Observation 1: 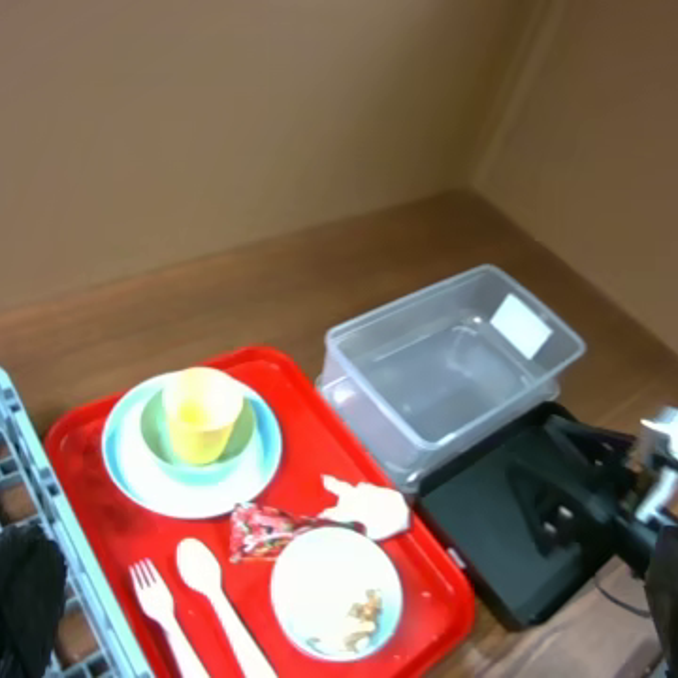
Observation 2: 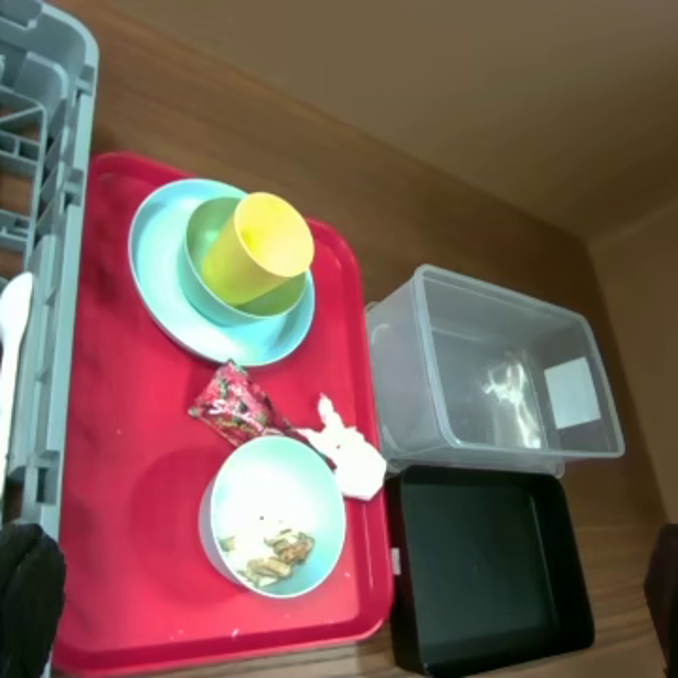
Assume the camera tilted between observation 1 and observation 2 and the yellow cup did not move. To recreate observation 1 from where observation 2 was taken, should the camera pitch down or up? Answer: up
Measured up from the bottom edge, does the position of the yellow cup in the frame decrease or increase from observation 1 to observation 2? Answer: increase
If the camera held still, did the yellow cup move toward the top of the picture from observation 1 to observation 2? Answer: yes
